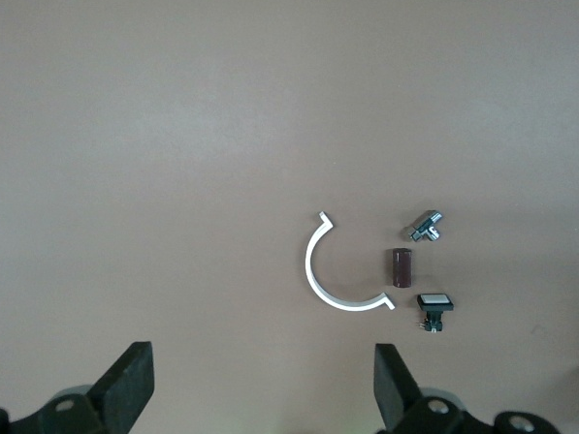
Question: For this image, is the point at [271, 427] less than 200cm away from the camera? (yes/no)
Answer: Yes.

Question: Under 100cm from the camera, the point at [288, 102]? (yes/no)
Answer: Yes.

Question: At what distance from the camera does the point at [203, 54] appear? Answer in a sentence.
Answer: The point at [203, 54] sits about 61.0cm away.

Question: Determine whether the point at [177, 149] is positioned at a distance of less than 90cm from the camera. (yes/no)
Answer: Yes.

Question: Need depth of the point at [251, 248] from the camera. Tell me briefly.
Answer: Roughly 65.0cm from the viewpoint.

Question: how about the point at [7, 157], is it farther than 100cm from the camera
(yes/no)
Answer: No.

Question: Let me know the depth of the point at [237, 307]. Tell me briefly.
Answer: 66.8cm, roughly.

